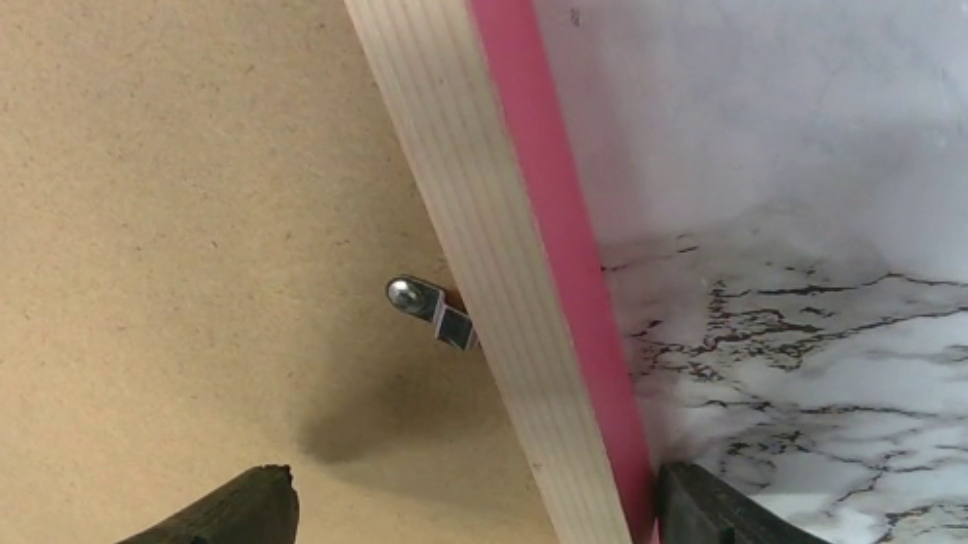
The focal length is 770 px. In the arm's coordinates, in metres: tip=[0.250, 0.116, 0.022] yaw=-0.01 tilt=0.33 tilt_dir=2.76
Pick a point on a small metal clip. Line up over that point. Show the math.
Small metal clip: at (416, 298)
Where the gripper would land: (480, 470)
Offset right in the image: about -0.009 m
Offset up in the image: about 0.040 m
Image right, in the arm's axes = (cos(yaw), sin(yaw)) = (cos(-0.01), sin(-0.01)) = (1.000, -0.010)
Image up, in the arm's axes = (-sin(yaw), cos(yaw)) = (0.010, 1.000)
Move = offset right * image right + offset up * image up = -0.009 * (1.000, -0.010) + 0.040 * (0.010, 1.000) = (-0.009, 0.040) m
Target = tip + move = (0.250, 0.116) + (-0.009, 0.040) = (0.241, 0.156) m
Distance to move = sqrt((-0.009)^2 + 0.040^2) = 0.041 m
Lined up before moving (within 0.02 m)? 0.041 >= 0.02, so no
